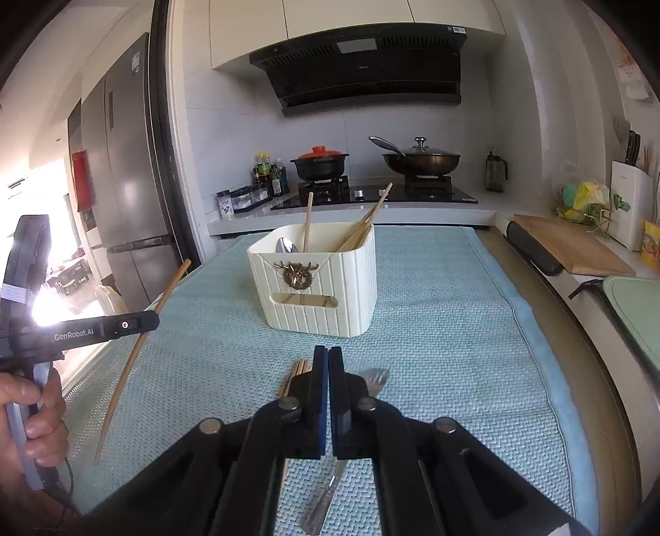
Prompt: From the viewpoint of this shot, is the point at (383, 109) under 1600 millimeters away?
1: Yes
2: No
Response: 1

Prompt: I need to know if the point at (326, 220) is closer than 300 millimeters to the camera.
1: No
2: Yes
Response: 1

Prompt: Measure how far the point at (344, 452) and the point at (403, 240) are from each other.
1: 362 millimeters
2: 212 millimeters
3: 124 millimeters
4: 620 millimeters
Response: 4

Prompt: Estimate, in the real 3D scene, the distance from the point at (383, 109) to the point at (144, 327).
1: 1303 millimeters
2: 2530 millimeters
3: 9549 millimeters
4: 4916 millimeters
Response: 1

